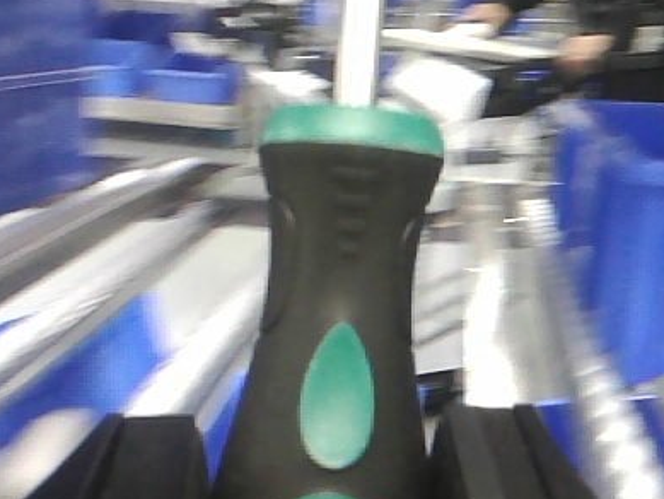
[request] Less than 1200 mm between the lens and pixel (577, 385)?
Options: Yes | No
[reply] Yes
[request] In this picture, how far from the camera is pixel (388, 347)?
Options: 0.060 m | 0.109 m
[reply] 0.109 m
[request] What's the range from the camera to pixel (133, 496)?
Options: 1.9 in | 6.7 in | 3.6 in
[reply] 3.6 in
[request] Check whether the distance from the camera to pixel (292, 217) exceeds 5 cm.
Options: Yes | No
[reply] Yes
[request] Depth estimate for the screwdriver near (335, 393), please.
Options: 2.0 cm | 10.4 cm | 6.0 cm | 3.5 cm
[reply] 10.4 cm
